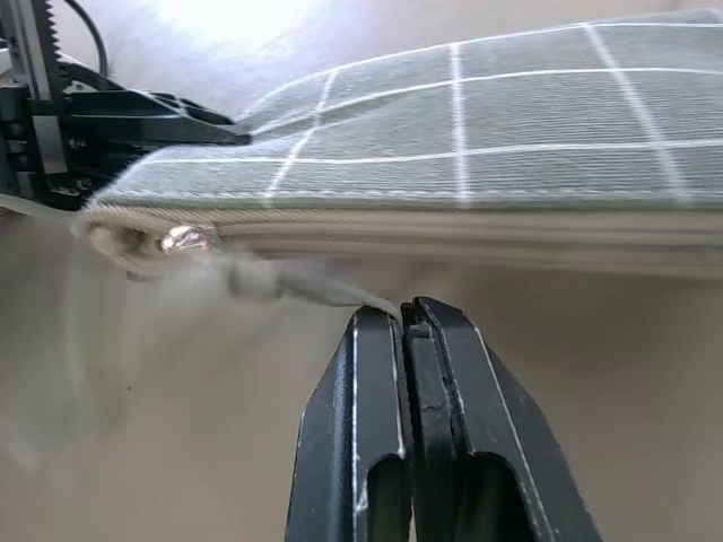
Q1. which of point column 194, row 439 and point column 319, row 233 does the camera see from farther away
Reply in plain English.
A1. Of point column 194, row 439 and point column 319, row 233, the one sitting further away is point column 194, row 439.

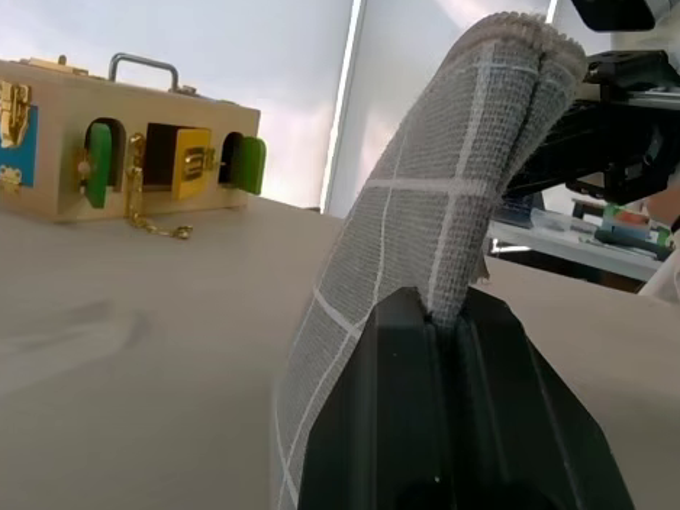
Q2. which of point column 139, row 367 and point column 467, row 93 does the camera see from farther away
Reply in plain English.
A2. Of point column 139, row 367 and point column 467, row 93, the one sitting further away is point column 139, row 367.

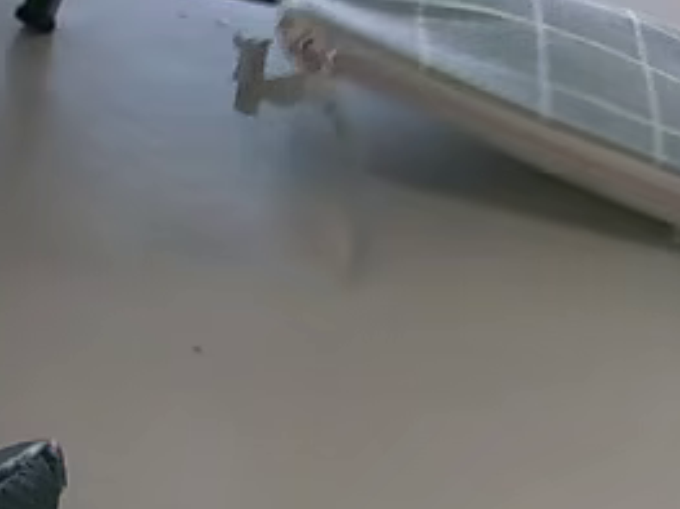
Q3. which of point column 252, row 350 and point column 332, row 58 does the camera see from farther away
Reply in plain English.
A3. Of point column 252, row 350 and point column 332, row 58, the one sitting further away is point column 332, row 58.

